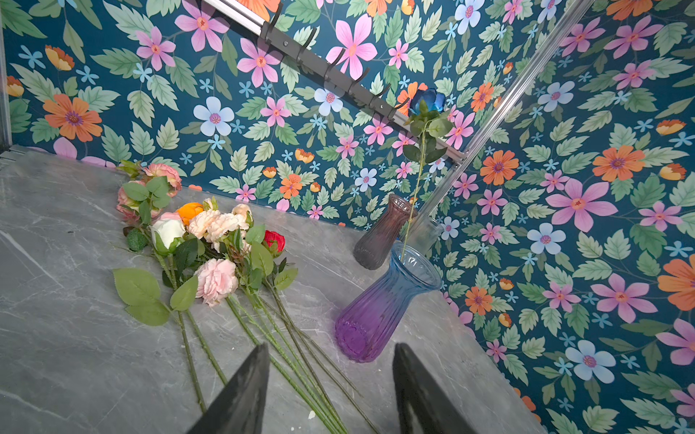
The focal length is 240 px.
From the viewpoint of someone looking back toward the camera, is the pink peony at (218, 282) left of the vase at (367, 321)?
no
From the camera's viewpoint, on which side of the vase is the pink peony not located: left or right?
right
